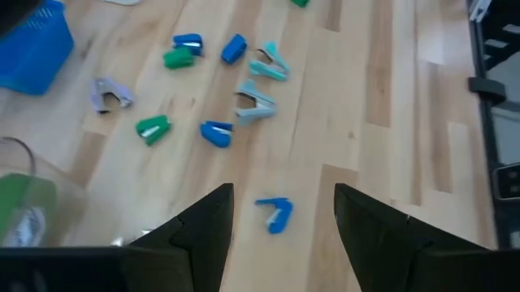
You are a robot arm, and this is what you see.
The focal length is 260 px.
| distance, fingertips to the blue stapler @ <275, 214> (cm) | 19.3 |
